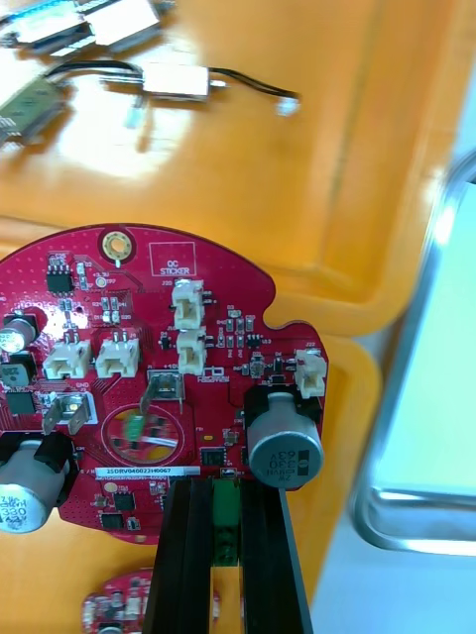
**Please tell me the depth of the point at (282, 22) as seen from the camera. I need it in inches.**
roughly 7.9 inches

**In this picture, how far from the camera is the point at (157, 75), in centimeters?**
roughly 18.6 centimeters

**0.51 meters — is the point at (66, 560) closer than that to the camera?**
yes

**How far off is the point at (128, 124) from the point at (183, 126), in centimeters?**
roughly 2.9 centimeters

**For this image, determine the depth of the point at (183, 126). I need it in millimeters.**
roughly 204 millimeters

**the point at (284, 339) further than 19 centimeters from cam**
no

